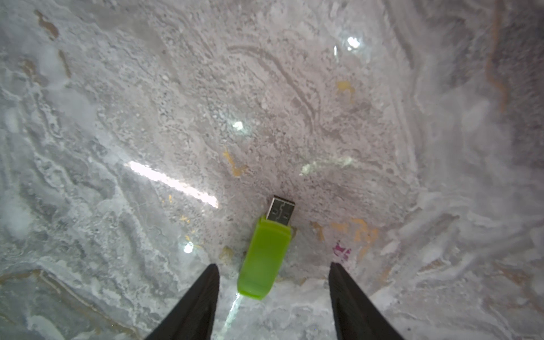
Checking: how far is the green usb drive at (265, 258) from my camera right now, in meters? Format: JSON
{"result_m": 0.098}
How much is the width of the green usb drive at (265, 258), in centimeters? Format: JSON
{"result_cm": 1.8}
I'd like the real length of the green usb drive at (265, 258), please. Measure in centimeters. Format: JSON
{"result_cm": 5.5}
